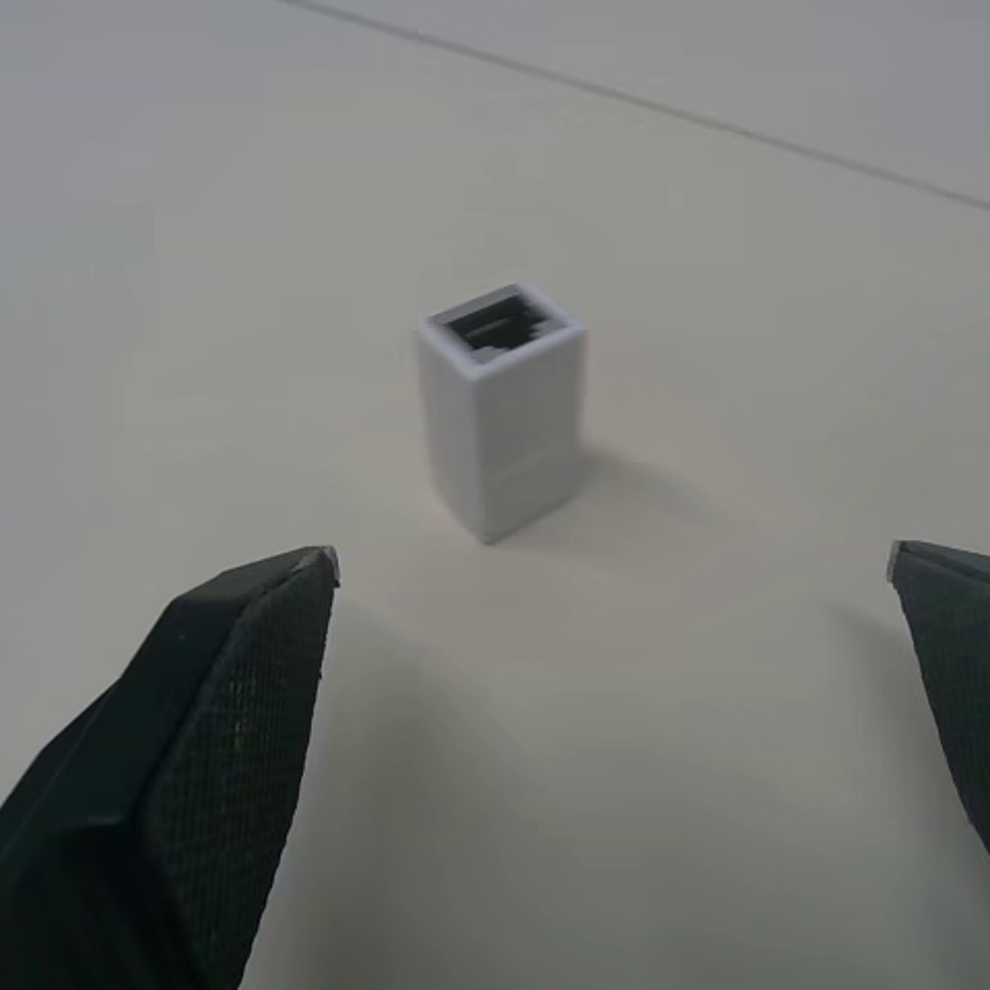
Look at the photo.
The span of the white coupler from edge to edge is 2.4 cm.
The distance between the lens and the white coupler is 11.3 cm.
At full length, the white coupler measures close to 3.9 cm.
